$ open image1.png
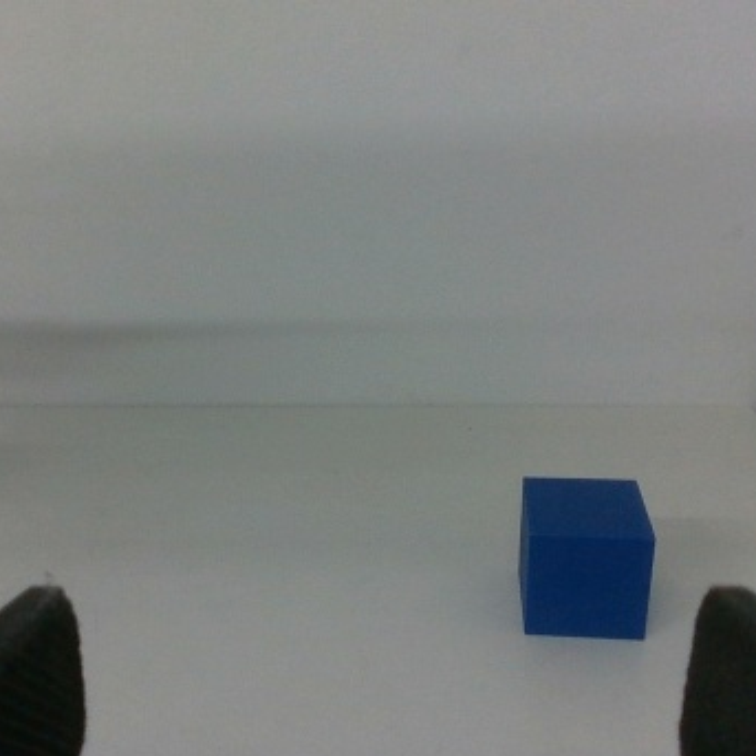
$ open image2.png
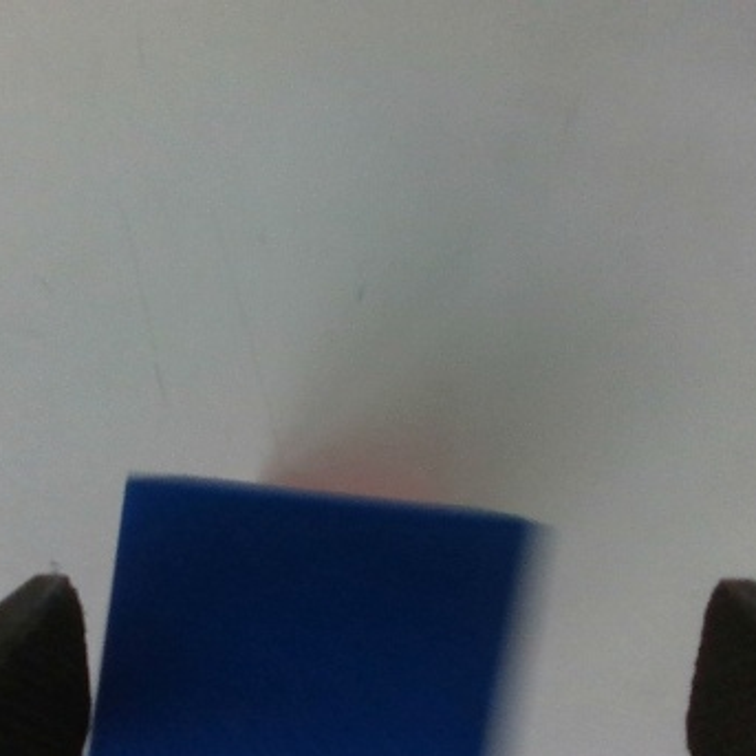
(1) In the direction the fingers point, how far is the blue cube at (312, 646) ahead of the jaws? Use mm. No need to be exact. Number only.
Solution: 15
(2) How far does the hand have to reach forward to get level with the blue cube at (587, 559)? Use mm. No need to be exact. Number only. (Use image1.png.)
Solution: 264
